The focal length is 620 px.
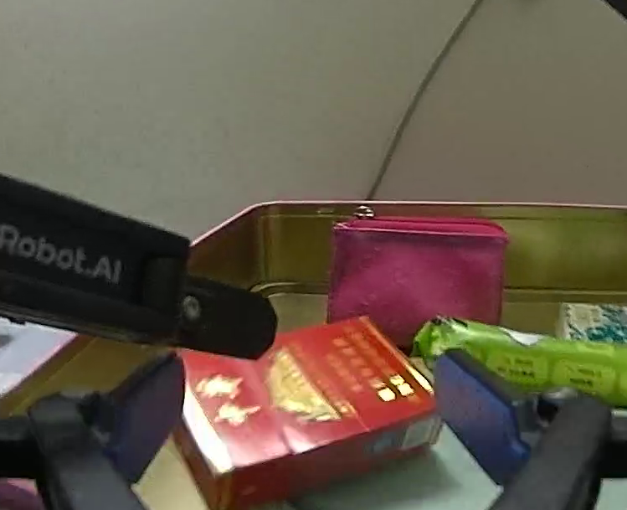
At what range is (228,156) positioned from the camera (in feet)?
1.53

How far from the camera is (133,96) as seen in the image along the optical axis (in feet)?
1.53

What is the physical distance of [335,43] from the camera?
42.2cm

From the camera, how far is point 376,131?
1.442 ft

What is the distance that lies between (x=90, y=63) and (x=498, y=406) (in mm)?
461

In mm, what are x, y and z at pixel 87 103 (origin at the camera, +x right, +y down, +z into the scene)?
(-187, -124, 479)

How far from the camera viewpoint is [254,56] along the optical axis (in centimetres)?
43.7

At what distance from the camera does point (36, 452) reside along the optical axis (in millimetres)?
83

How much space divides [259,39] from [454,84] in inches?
5.66

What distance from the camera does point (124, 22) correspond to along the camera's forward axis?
0.45 metres

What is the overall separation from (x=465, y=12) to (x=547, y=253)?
6.83 inches

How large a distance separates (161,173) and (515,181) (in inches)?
10.73

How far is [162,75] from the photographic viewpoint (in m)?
0.46

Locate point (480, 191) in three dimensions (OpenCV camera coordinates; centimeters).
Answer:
(12.1, -4.6, 43.9)

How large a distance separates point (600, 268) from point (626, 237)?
0.98 inches

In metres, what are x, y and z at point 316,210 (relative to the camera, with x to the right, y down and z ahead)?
(0.002, -0.027, 0.383)

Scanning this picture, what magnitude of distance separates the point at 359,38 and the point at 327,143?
0.08m

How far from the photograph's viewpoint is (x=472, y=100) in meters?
0.42
